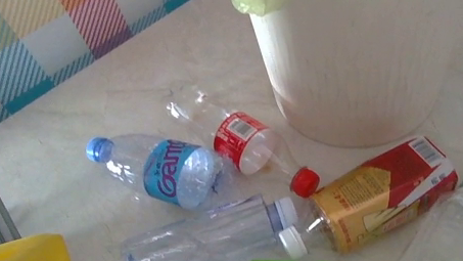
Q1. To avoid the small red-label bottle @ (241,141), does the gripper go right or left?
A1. Right

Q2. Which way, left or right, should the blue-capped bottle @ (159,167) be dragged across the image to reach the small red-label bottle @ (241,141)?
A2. Right

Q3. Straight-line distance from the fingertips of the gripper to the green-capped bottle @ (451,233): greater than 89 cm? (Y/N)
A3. N

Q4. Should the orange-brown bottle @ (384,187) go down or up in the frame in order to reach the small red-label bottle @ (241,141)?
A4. Up

